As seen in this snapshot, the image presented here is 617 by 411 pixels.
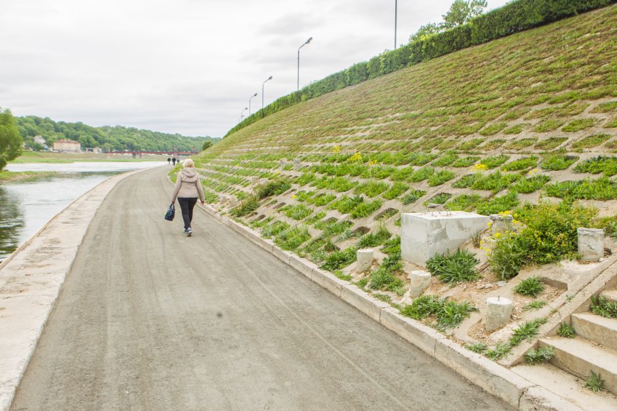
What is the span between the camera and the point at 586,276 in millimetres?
4680

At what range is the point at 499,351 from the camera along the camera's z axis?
13.9 feet

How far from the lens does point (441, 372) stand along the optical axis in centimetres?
434

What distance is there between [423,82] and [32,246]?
17481 millimetres

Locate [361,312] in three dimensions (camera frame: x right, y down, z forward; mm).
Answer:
(736, 1486, 6051)

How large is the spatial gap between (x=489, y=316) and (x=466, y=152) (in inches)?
258

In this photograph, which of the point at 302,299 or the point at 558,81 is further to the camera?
the point at 558,81

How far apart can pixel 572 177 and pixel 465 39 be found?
19.4 m

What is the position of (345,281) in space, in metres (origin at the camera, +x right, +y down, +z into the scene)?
(0.59, 1.21, 6.92)

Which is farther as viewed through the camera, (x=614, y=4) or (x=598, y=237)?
(x=614, y=4)

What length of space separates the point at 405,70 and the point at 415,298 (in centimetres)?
2391

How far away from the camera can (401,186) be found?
32.1 feet

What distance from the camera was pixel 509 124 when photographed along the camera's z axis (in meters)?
11.0

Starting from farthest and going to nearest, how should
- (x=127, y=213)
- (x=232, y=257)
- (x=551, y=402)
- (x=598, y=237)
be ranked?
(x=127, y=213) → (x=232, y=257) → (x=598, y=237) → (x=551, y=402)

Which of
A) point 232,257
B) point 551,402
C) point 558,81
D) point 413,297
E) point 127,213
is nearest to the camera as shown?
point 551,402

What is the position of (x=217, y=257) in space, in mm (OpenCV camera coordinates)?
(-1925, 1105, 9195)

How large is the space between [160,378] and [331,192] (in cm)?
831

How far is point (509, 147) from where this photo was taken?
966 cm

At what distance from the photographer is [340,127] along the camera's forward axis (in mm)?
21125

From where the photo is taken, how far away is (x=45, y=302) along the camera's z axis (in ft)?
20.0

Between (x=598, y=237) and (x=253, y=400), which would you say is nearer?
(x=253, y=400)

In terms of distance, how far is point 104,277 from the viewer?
7633 mm

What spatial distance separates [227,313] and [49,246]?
618cm
